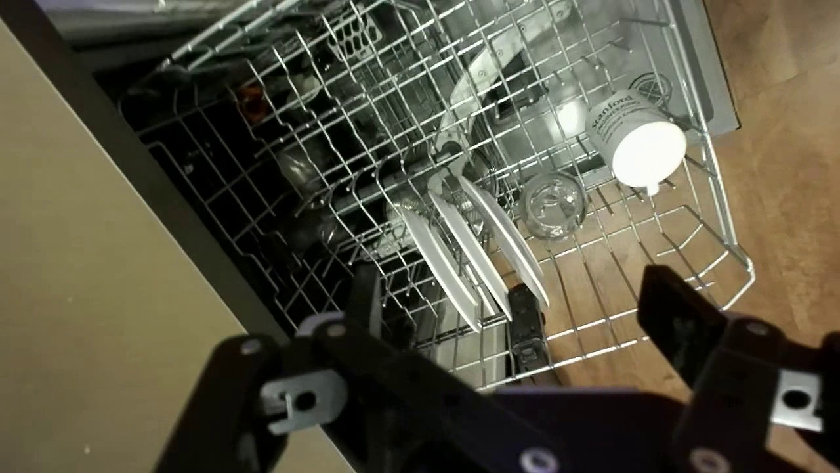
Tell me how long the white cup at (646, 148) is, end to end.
12.0 cm

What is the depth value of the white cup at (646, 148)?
52.7 cm

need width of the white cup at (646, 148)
8.1 cm

